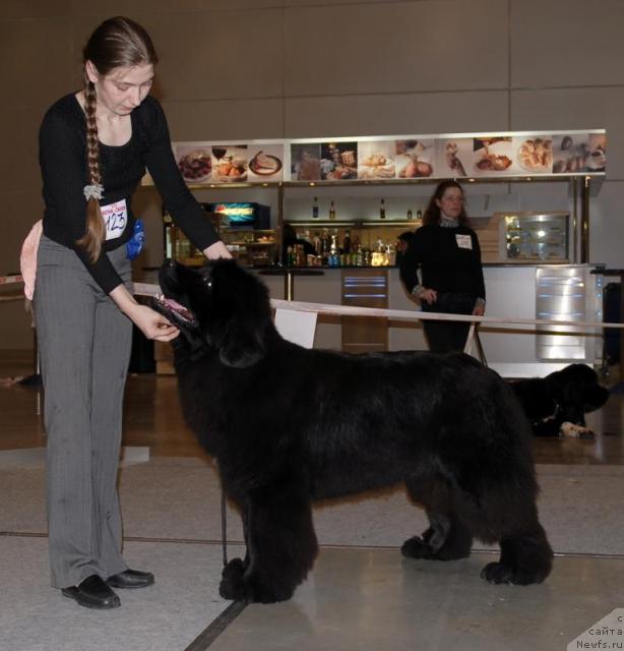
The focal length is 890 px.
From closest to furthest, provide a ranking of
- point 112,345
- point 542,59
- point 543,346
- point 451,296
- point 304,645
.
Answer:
point 304,645 < point 112,345 < point 451,296 < point 543,346 < point 542,59

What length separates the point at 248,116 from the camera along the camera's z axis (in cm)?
1421

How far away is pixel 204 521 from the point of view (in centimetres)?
409

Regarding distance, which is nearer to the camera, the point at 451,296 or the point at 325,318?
the point at 451,296

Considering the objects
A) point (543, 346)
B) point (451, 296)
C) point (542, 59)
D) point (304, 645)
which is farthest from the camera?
point (542, 59)

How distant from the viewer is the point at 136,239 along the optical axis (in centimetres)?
311

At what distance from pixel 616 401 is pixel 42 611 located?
7242mm

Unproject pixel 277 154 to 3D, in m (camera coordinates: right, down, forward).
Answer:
(-0.48, -2.42, 12.64)

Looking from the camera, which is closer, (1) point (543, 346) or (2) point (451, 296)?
(2) point (451, 296)

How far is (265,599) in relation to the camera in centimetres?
287

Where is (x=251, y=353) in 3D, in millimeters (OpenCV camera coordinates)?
(-188, 87, 2783)

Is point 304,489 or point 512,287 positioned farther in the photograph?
point 512,287

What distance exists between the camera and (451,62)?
44.6ft

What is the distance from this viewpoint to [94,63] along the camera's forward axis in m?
2.71

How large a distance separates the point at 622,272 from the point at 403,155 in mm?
3879

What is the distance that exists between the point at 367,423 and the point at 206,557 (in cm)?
99

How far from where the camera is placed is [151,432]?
697 cm

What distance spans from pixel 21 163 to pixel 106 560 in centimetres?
1316

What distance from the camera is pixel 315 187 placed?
46.1ft

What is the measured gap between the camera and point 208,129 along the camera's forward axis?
46.9ft

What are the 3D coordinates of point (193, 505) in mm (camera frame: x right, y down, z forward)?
(-586, 888, 4422)

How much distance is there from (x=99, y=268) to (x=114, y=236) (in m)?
0.26

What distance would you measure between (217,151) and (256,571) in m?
10.5
